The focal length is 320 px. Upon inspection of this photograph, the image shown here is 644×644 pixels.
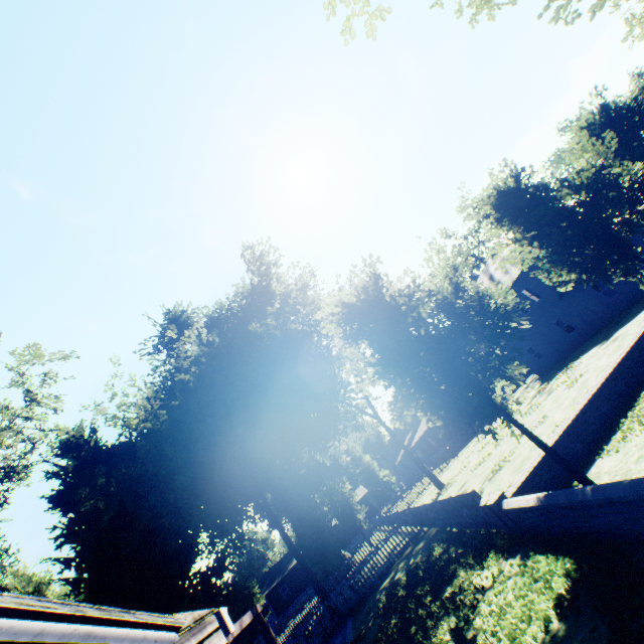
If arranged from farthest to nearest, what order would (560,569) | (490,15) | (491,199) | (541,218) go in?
(491,199), (541,218), (560,569), (490,15)

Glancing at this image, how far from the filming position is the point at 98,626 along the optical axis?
264 cm

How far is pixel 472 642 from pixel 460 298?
7044 mm

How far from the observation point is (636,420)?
7.94 metres

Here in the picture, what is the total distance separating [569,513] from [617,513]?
1.19 meters

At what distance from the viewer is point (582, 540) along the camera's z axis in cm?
600

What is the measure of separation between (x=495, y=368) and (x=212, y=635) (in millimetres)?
7382

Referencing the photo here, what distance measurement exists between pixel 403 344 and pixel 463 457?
2762cm

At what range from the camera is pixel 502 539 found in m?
8.77

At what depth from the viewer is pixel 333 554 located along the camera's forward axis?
67.3ft

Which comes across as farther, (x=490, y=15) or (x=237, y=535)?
(x=237, y=535)

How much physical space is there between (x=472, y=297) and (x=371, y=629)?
1270 centimetres

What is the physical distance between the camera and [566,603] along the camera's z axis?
509 cm

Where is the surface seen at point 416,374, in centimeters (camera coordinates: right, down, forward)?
(245, 137, 838)

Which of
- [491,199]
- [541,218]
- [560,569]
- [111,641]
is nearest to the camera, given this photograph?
[111,641]

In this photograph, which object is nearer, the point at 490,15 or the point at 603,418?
the point at 490,15

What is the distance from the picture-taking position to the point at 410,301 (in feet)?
29.9

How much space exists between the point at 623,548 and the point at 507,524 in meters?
4.03

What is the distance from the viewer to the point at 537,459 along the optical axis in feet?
28.7

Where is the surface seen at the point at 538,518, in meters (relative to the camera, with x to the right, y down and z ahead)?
(4.65, 4.22, 6.90)

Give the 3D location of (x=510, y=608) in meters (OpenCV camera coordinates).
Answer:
(3.53, 5.36, 6.03)

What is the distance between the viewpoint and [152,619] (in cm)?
310

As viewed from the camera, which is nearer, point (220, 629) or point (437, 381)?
point (220, 629)
